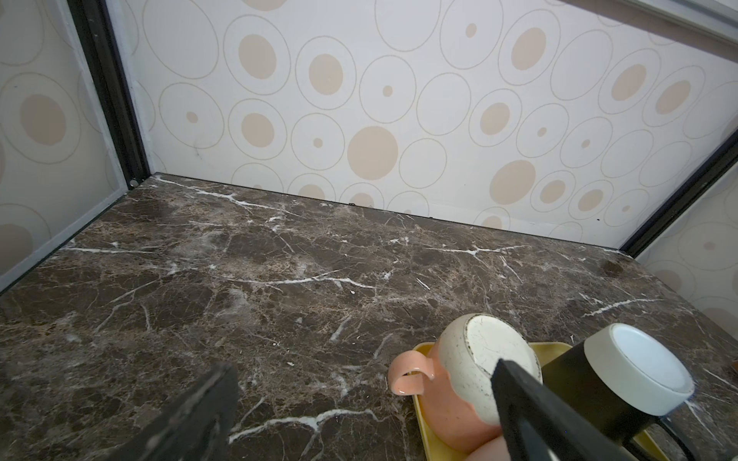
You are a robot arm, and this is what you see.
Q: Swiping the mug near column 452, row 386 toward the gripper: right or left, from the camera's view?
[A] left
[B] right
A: A
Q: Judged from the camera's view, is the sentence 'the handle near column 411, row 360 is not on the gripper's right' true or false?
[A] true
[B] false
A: B
